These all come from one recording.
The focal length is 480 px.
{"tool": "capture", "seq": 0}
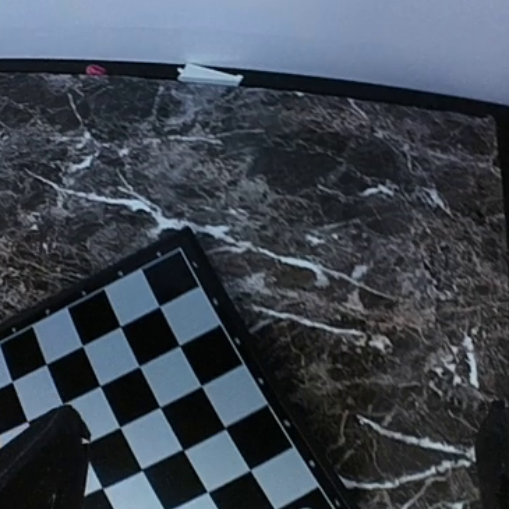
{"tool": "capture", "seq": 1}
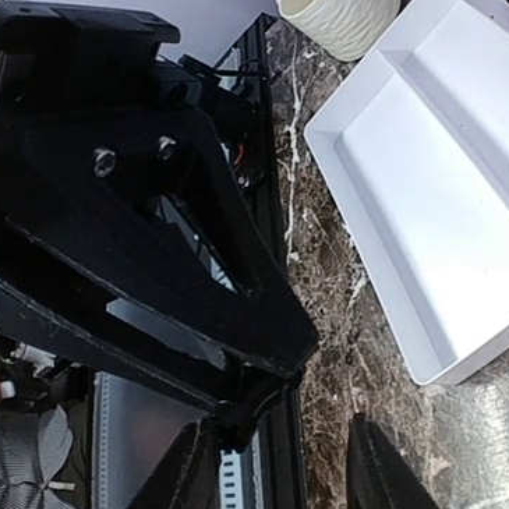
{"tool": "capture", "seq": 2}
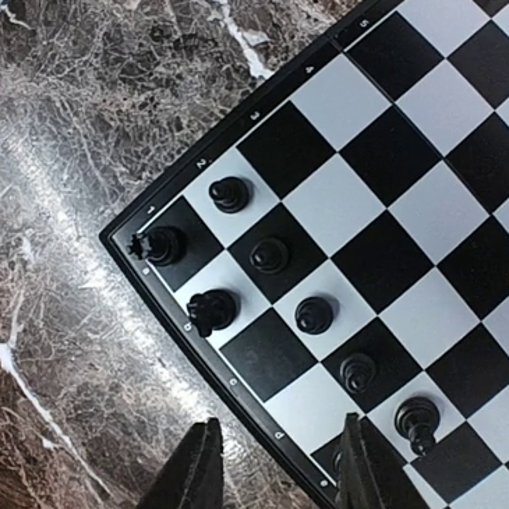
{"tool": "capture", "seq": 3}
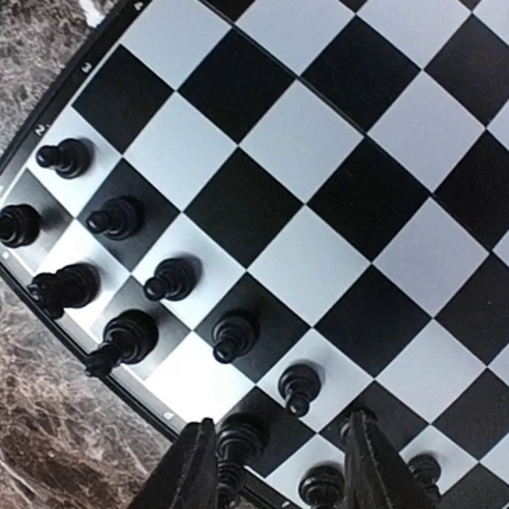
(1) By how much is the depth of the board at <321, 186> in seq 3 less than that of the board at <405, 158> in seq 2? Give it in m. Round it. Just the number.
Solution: 0.03
